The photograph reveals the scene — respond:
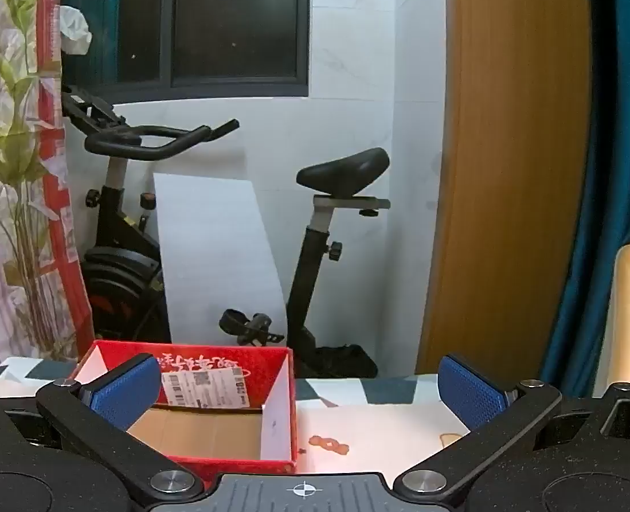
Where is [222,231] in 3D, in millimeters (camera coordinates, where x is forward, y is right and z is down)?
(1218, -266, -69)

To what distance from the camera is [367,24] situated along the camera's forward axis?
1224 millimetres

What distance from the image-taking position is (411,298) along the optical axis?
1098mm

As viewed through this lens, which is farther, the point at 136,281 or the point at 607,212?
the point at 136,281

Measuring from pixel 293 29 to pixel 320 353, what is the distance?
1172 mm

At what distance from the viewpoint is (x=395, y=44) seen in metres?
1.24

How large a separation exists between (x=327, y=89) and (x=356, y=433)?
105.2 centimetres

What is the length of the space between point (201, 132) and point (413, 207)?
56.7 centimetres

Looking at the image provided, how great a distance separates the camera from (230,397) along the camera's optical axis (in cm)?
63.5

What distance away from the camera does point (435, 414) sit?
666 mm

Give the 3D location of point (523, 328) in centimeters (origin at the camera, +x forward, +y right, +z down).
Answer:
(90.2, 48.4, 16.8)

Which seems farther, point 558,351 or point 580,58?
point 558,351

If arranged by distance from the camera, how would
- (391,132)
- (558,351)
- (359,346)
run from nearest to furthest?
(558,351) < (391,132) < (359,346)

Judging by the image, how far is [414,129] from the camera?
107.9cm

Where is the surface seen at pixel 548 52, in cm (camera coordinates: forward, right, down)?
(68.9, 46.7, -40.2)

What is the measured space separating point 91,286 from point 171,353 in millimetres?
734

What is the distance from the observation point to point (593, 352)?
734 millimetres

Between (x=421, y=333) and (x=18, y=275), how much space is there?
932mm

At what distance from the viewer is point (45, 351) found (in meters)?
0.87

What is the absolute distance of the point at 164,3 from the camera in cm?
131.8

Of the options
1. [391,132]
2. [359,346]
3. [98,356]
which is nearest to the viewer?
[98,356]

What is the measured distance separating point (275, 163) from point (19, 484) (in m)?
1.37
